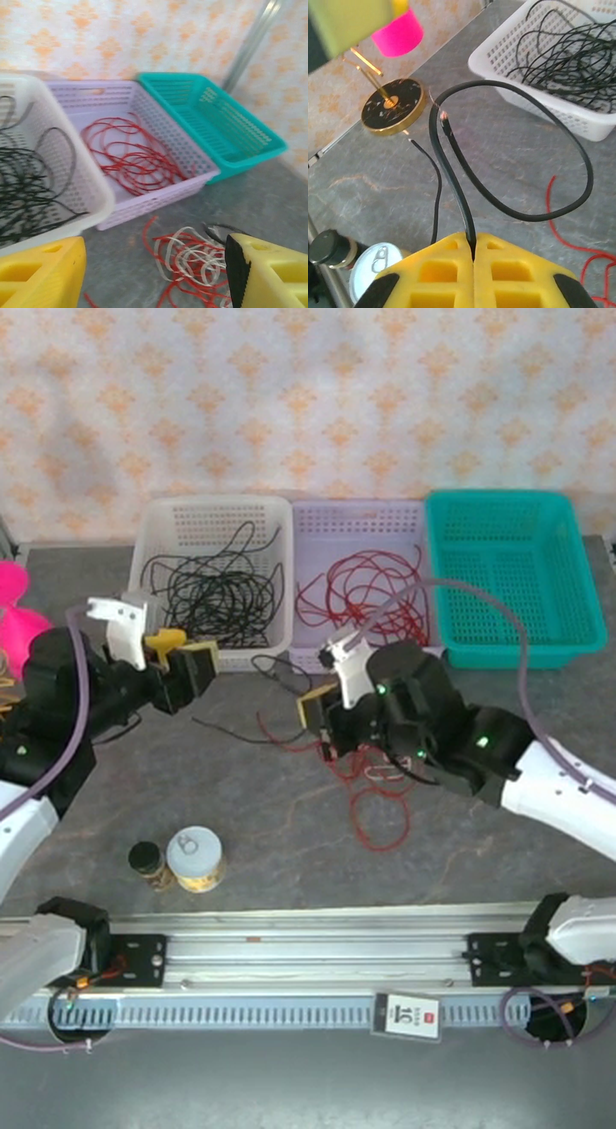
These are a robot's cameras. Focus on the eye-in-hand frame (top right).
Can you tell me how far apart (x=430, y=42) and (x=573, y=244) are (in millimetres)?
634

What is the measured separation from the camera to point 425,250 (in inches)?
3.04

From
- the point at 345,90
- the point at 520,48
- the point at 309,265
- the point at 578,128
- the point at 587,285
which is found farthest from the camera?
the point at 345,90

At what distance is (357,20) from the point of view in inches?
4.64

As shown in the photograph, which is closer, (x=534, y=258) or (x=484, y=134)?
(x=534, y=258)

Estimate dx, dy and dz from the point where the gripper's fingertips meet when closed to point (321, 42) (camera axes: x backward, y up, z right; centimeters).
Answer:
(-2.1, 8.5, -6.9)

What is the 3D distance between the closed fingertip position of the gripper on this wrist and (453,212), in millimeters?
301

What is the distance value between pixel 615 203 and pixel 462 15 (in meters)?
0.66

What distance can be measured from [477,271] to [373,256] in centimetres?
30.3

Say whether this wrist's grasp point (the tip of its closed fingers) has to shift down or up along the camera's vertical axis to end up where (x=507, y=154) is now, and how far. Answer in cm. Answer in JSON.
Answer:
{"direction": "up", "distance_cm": 3.3}

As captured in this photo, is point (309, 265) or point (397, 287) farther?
point (309, 265)

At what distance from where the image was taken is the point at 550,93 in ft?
1.42

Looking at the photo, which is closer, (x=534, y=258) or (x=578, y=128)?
(x=534, y=258)

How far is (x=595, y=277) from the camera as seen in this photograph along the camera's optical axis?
281 millimetres

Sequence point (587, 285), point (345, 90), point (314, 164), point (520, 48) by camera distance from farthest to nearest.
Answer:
point (345, 90)
point (314, 164)
point (520, 48)
point (587, 285)

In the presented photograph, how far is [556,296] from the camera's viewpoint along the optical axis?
5.4 centimetres

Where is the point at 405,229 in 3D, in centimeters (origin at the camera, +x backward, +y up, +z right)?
(-40.3, -12.0, -9.0)

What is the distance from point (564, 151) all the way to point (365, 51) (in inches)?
20.40

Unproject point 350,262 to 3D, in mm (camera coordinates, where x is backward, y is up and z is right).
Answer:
(-332, -141, -144)

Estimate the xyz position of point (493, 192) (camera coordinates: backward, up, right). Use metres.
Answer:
(-0.383, -0.059, 0.049)

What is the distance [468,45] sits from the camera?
0.61 m

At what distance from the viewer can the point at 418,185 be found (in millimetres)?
440

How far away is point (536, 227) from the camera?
1.097 feet

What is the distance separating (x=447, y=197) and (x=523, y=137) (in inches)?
6.37

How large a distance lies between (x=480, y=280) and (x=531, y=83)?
452 millimetres

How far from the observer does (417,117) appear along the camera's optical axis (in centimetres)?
53.1

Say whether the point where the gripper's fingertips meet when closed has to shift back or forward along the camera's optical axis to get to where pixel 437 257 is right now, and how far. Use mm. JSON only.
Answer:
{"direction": "back", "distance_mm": 21}
